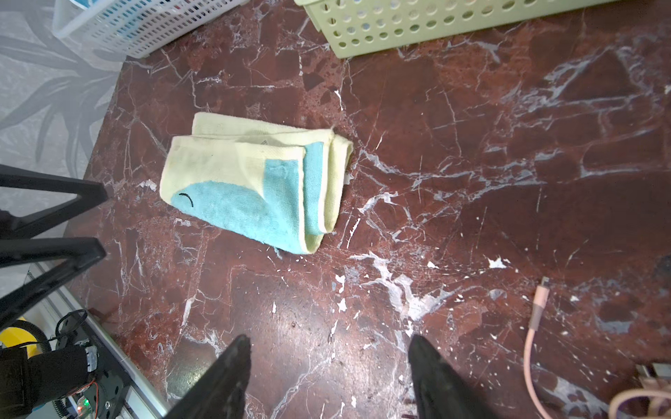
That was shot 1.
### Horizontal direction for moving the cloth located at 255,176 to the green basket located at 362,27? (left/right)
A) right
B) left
A

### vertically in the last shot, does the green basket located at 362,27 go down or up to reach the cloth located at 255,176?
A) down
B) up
A

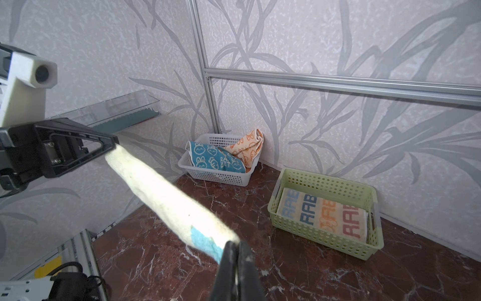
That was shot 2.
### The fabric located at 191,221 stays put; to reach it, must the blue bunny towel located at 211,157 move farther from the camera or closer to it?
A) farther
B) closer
B

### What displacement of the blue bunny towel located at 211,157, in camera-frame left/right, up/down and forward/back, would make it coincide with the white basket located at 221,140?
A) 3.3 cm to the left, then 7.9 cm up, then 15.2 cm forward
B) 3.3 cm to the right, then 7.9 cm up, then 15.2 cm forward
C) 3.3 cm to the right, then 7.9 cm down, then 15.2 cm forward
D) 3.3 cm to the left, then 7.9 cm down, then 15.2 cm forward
B

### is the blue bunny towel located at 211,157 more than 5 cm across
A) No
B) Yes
B

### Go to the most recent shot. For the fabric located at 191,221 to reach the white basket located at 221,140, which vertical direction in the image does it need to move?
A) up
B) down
A

